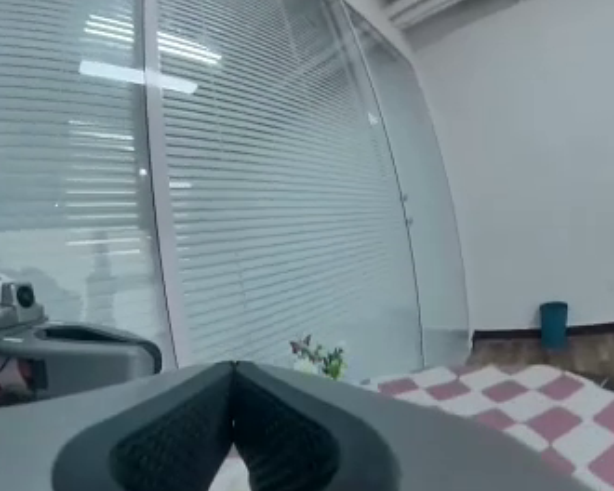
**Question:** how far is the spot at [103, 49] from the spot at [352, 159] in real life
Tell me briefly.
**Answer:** About 83 centimetres, straight-line.

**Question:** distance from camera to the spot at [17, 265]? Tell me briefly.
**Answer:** It's about 27 centimetres away.

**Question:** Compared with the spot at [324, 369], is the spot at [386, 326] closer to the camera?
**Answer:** no

